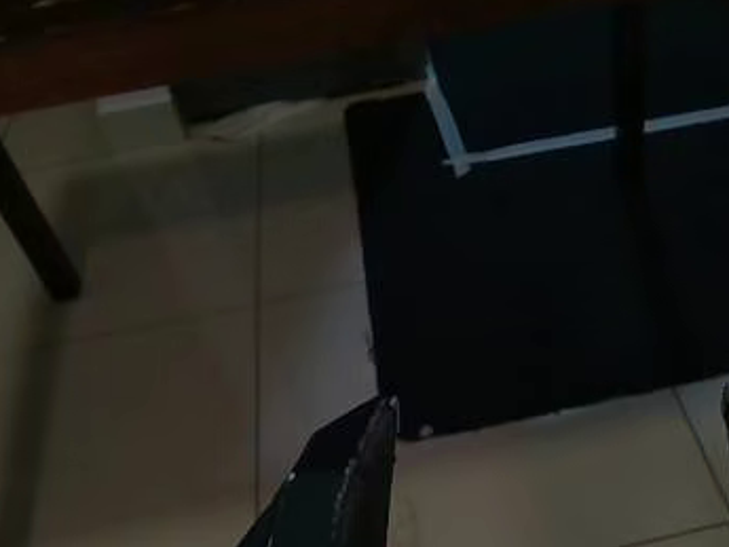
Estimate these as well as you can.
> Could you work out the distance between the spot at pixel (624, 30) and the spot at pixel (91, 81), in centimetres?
82.1cm
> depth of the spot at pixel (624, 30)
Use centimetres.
117.6cm
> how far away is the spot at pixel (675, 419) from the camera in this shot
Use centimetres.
99.0cm
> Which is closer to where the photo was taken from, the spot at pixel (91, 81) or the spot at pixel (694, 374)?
the spot at pixel (91, 81)
